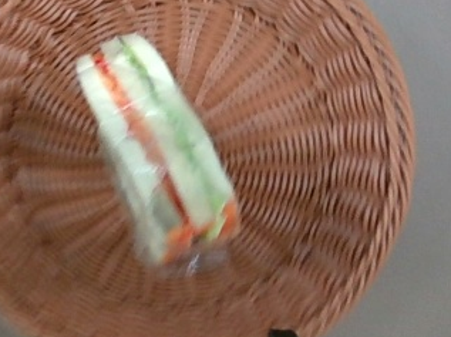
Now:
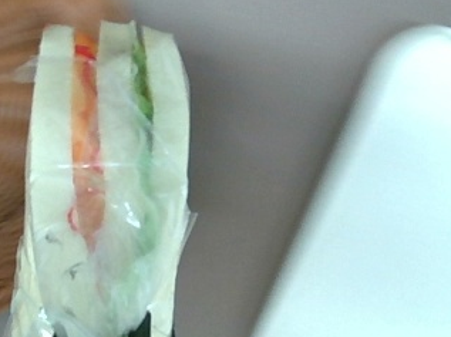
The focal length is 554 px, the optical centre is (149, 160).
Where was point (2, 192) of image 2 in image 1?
[258, 253]
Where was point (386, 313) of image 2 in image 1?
out of view
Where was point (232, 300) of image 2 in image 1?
out of view
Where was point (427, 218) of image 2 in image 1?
out of view
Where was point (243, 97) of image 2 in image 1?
out of view
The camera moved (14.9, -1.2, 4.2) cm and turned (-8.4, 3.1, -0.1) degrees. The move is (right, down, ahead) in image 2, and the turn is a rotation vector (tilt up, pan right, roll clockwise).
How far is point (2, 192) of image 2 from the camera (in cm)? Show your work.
In image 1: (258, 253)
Lens distortion: small
Without the rotation = (258, 253) rotated by (8.4, -3.1, 0.1) degrees = (226, 171)
Parallax in x = 226 - 2 = 224 px
Pixels from centre = 226 - 149 = 77 px
Depth = (focal length * move right - pixels from centre * move ahead) / parallax = (554 * 14.9 - 77 * 4.2) / 224 = (8254.6 - 323.4) / 224 = 7931.2 / 224 = 35.4 cm
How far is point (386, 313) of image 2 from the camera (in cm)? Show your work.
In image 1: out of view, so can't triangulate
Depth by eye ≈ 38.9 cm
